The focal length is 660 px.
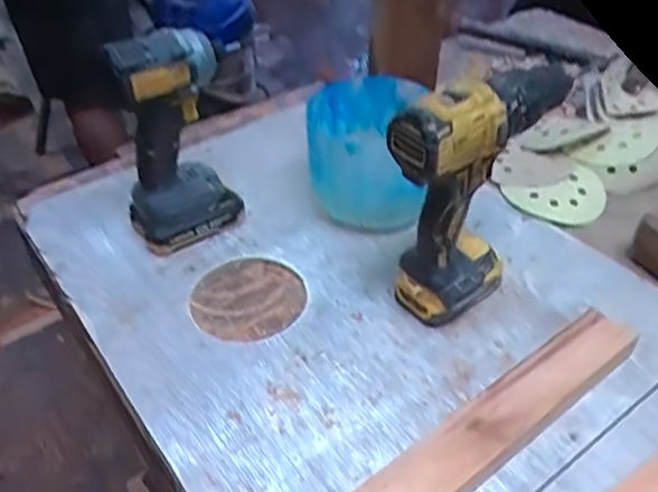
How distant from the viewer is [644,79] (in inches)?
38.04

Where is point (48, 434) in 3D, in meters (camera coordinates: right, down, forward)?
(-0.640, 0.430, 1.505)

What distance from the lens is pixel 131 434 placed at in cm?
149.8

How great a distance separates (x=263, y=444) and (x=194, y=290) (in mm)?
200

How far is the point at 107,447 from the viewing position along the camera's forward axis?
4.910 ft

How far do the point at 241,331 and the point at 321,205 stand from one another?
18.2 centimetres

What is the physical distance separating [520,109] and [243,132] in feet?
1.466

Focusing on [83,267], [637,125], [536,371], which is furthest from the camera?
[637,125]

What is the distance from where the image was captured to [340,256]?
0.717 meters

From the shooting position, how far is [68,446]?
4.927 ft

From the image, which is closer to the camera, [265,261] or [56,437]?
[265,261]

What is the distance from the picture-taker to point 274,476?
52.2cm

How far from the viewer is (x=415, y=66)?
3.054 ft

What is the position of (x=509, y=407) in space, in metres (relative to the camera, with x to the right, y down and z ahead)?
(0.144, 0.129, 0.526)

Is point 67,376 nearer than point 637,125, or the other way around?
point 637,125

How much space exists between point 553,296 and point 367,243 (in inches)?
7.85

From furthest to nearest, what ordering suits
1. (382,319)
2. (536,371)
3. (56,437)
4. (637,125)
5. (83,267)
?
(56,437), (637,125), (83,267), (382,319), (536,371)

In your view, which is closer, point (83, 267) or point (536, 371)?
point (536, 371)

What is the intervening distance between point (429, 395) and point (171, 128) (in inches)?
14.11

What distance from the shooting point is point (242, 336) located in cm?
63.1

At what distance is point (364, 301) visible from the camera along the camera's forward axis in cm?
65.9

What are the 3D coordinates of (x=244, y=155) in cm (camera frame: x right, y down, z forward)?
(-10.4, -11.1, 81.1)
